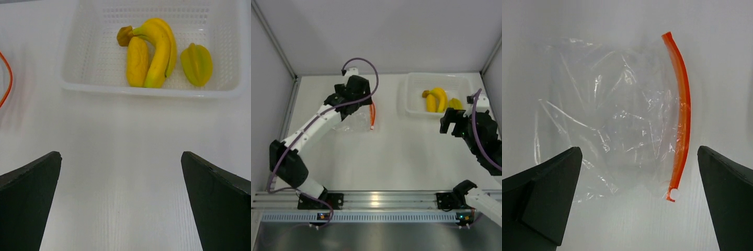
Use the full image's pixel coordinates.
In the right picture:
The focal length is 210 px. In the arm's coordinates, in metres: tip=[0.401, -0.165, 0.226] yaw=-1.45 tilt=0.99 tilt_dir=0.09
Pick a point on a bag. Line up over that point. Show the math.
Bag: pixel (614, 120)
Going straight down, the gripper lands at: (634, 150)
Error right in the picture ≈ -0.035 m
Error up in the picture ≈ 0.052 m
Picture right, in the arm's axes = (cos(yaw), sin(yaw)) = (cos(-1.45), sin(-1.45)) = (0.121, -0.993)
Picture up, in the arm's axes = (-sin(yaw), cos(yaw)) = (0.993, 0.121)
Move = error right × picture right + error up × picture up = -0.035 × (0.121, -0.993) + 0.052 × (0.993, 0.121) = (0.047, 0.041) m
New position = tip + move = (0.401, -0.165) + (0.047, 0.041) = (0.448, -0.124) m
Length of the move = √(0.047² + 0.041²) = 0.062 m
Lined up to begin with (within 0.02 m)? 0.062 ≥ 0.02, so no
